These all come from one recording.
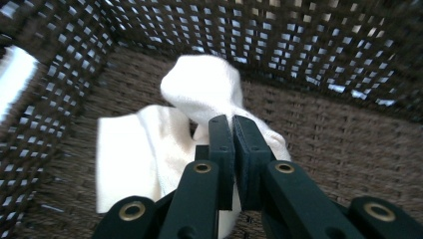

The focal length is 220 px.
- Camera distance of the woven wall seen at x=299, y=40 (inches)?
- roughly 7.2 in
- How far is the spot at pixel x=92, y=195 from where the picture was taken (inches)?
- roughly 7.5 in
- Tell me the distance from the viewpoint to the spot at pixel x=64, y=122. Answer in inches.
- roughly 7.8 in
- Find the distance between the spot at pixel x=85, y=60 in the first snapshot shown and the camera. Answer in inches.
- roughly 8.1 in
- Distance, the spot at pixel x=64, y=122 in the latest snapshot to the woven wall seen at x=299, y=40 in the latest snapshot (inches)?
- roughly 8.8 in
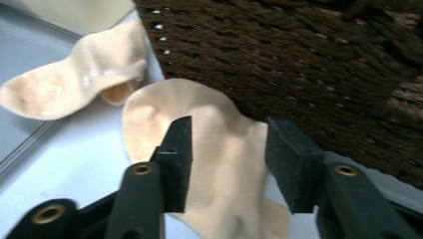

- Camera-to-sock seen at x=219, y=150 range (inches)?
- roughly 5.9 in
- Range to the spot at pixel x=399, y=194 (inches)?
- roughly 5.4 in
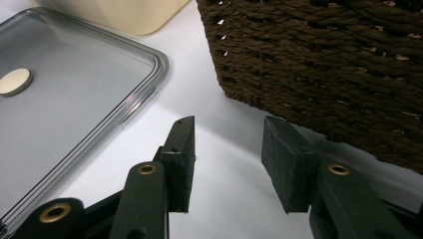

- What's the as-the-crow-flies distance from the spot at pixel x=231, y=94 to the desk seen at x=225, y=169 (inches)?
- roughly 2.2 in
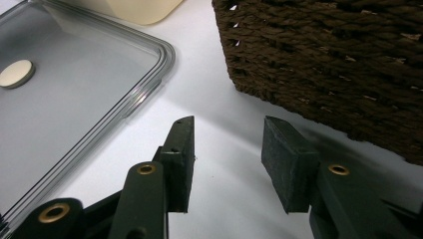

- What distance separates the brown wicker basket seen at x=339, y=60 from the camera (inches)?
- roughly 3.6 in
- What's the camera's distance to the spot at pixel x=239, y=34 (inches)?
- roughly 4.6 in
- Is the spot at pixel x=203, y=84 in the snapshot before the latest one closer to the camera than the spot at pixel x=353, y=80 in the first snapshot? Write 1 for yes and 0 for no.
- 1
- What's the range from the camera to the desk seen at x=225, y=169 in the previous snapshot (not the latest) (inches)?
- roughly 5.3 in
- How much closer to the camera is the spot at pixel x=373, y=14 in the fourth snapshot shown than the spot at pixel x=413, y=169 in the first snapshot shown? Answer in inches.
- 5.0 in
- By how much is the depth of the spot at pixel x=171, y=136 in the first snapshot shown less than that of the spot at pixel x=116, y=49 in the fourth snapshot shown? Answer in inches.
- 1.1 in
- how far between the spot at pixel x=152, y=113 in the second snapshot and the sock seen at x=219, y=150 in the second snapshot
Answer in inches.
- roughly 2.3 in
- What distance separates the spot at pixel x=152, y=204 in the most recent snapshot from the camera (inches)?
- roughly 2.1 in
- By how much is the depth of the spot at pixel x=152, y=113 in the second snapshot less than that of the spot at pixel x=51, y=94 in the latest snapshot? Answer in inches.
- 1.2 in
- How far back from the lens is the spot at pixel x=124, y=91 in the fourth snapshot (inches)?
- roughly 7.0 in
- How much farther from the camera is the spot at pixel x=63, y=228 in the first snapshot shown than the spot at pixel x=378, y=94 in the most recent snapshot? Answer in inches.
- 3.4 in
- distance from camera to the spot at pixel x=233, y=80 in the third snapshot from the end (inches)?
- roughly 5.8 in
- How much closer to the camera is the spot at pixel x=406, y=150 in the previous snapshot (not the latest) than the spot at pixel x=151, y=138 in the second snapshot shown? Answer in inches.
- 2.2 in
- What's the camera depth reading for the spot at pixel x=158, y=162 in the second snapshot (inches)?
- roughly 2.8 in
